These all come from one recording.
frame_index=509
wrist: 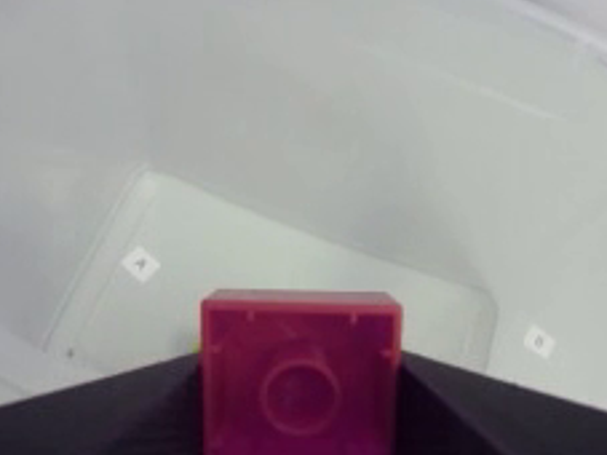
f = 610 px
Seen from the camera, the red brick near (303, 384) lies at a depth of 9.3 cm.
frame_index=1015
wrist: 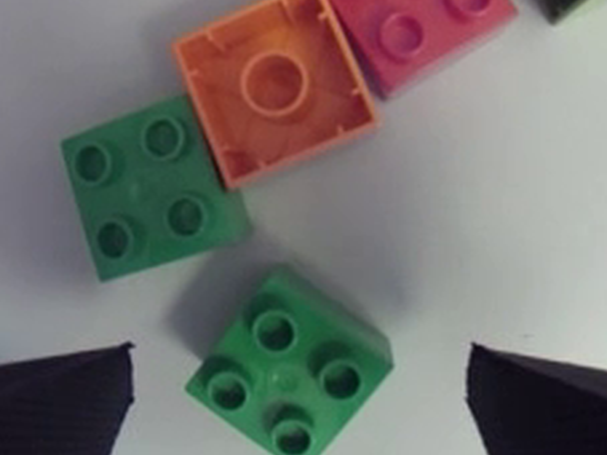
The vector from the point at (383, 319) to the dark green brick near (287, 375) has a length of 2.9 cm.
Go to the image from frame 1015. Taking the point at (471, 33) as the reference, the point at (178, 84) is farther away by 2.6 cm.
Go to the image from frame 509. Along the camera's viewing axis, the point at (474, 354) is 32.7 cm out.
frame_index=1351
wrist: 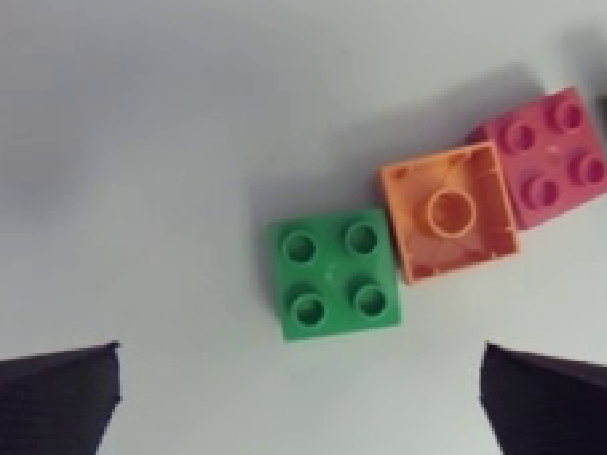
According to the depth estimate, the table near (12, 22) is 18.2 cm from the camera.
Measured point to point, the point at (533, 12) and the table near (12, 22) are 17.3 cm apart.
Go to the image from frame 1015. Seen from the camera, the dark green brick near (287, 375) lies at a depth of 12.0 cm.
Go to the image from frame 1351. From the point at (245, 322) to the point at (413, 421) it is 5.9 cm.
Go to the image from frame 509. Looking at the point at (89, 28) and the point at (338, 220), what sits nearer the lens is the point at (89, 28).
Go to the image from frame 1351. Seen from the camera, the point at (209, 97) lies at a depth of 17.9 cm.
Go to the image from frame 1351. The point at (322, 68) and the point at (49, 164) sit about 9.0 cm from each other.
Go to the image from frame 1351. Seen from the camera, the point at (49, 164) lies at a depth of 18.0 cm.
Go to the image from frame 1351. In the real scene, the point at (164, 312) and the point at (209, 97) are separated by 6.6 cm, point to point.
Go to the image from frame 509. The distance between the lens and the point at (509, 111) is 24.0 cm.
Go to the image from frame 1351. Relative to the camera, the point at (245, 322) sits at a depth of 17.7 cm.
